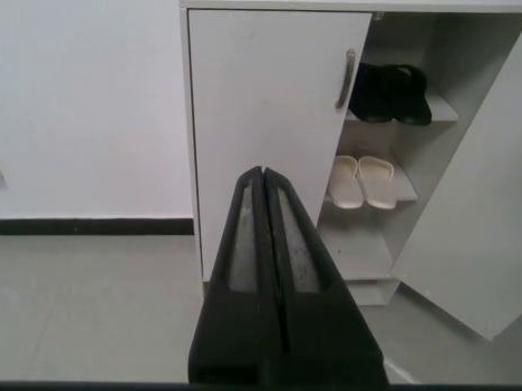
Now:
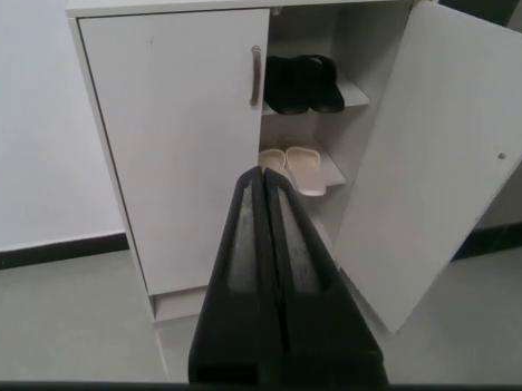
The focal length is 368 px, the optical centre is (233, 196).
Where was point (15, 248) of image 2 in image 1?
[87, 218]
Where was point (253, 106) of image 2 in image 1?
[338, 109]
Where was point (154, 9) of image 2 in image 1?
[259, 6]
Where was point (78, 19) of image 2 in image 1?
[188, 10]
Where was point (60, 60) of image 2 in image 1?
[156, 48]
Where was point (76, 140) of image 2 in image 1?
[158, 125]
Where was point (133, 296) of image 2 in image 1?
[187, 280]
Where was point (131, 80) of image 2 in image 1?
[225, 72]
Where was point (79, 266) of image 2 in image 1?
[141, 244]
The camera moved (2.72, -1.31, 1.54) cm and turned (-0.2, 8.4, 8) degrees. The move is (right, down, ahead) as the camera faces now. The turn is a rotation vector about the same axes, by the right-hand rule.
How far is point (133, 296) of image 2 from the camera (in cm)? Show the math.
In image 1: (187, 280)
Lens distortion: small
With the camera's turn undone = (187, 280) rotated by (0.2, -8.4, -8) degrees = (144, 290)
Shift in x = 144 - 133 = 11 px
Pixels from centre = 144 - 233 = -89 px
Depth = (focal length · move right - pixels from centre · move ahead) / shift = (368 · 2.72 - (-89) · 1.54) / 11 = (1000.96 - (-137.06)) / 11 = 1138.02 / 11 = 103.5 cm
